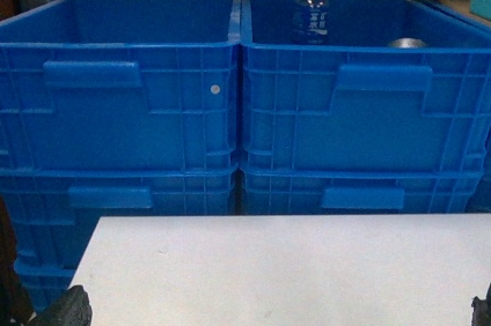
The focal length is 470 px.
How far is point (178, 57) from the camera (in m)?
0.503
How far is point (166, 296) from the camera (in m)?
0.471
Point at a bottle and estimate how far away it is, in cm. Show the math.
Position in the image: (312, 5)
Endpoints: (294, 9), (327, 9)
Apparent size = 327 - 294 = 33 px
True size ≈ 5.5 cm
Distance from the camera = focal length · true size / apparent size = 470 · 5.5 / 33 = 78.3 cm
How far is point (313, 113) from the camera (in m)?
0.546
